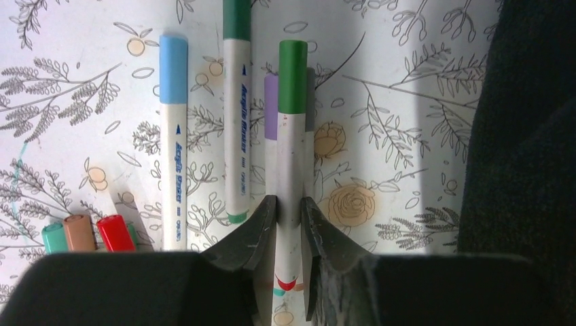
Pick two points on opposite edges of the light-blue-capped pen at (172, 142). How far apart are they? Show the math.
True size ≈ 1.2 cm
Opposite edges: (161, 142), (186, 142)
Apparent size = 186 − 161 = 25 px
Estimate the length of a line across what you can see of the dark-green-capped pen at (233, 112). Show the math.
True size ≈ 1.2 cm
Opposite edges: (223, 112), (248, 112)
Apparent size = 248 − 223 = 25 px
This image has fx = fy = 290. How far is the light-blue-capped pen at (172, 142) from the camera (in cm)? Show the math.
Depth = focal length × true size ÷ apparent size = 290 × 1.2 ÷ 25 = 13.9 cm
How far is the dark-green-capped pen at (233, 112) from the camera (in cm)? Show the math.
Depth = focal length × true size ÷ apparent size = 290 × 1.2 ÷ 25 = 13.9 cm
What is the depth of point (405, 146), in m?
0.155
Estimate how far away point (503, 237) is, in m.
0.090
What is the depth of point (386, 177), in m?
0.160
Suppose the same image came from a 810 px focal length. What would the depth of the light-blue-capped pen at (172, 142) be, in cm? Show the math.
Depth = focal length × true size ÷ apparent size = 810 × 1.2 ÷ 25 = 38.9 cm
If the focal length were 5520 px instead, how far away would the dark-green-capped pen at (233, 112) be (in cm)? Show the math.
Depth = focal length × true size ÷ apparent size = 5520 × 1.2 ÷ 25 = 265.0 cm
